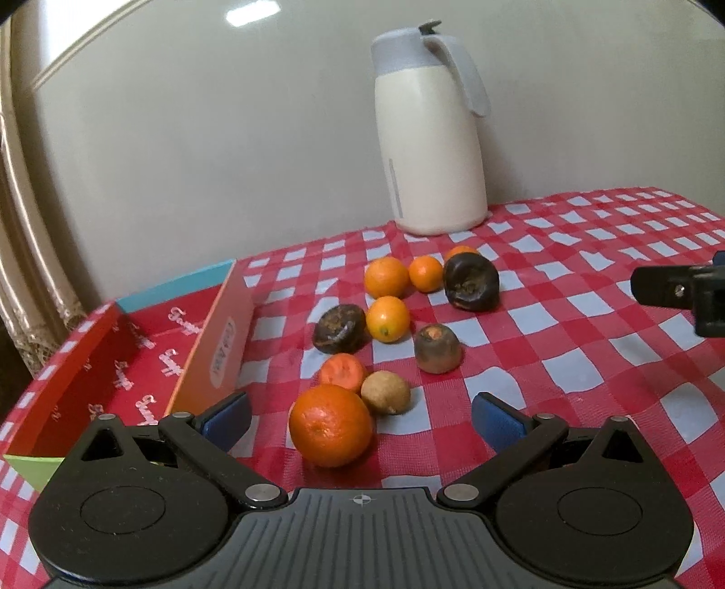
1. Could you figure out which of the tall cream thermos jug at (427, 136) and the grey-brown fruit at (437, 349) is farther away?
tall cream thermos jug
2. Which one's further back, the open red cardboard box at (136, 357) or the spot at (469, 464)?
open red cardboard box at (136, 357)
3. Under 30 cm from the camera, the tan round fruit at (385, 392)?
Yes.
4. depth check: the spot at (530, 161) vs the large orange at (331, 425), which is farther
spot at (530, 161)
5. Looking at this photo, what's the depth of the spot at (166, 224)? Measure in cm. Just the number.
51.1
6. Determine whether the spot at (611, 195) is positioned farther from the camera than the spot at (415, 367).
Yes.
